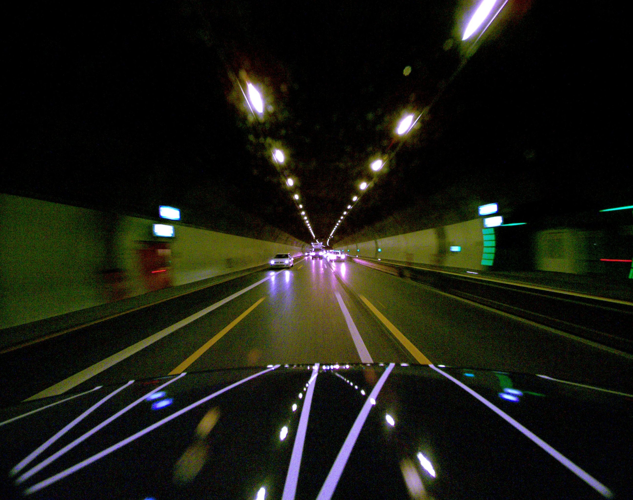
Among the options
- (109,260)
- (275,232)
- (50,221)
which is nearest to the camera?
(50,221)

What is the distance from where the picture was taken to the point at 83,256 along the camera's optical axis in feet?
22.0

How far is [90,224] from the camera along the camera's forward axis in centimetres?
683

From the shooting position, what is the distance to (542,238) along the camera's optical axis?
10.7 metres

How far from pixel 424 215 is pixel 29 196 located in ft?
67.1

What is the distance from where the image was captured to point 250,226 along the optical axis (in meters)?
20.3

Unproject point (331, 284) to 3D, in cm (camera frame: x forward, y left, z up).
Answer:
(1078, -66, -155)

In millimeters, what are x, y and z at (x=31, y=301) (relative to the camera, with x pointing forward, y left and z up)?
(5420, 6975, -1205)

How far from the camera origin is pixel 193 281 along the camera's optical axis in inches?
479

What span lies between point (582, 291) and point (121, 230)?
51.7ft

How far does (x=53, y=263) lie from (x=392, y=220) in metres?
25.2

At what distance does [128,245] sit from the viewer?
326 inches

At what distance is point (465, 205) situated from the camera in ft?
43.8

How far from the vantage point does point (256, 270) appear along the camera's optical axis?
20035 mm

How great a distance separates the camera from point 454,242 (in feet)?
52.0

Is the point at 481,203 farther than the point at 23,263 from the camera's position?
Yes

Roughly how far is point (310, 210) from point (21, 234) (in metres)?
29.7

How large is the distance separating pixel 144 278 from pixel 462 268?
1758 cm

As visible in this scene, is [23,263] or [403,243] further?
[403,243]

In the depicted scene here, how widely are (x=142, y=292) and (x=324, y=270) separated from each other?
12.1 m

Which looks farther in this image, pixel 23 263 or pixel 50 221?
pixel 50 221

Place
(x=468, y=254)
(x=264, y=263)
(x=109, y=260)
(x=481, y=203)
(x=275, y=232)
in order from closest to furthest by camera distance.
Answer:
1. (x=109, y=260)
2. (x=481, y=203)
3. (x=468, y=254)
4. (x=264, y=263)
5. (x=275, y=232)

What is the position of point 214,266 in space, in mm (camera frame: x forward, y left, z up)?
(15034, 6973, -970)
